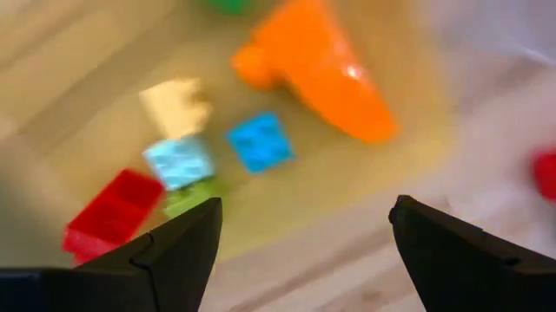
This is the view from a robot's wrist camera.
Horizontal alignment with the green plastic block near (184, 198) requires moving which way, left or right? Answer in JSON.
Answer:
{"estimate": "left"}
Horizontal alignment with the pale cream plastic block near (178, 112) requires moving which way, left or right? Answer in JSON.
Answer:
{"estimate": "left"}
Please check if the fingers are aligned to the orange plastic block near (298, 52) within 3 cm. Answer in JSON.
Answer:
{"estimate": false}
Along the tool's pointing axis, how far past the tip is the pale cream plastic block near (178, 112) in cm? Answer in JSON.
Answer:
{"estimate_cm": 6.5}
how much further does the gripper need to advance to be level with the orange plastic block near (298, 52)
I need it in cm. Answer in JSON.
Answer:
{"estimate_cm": 6.7}
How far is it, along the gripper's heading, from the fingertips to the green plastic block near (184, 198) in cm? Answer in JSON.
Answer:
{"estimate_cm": 7.3}
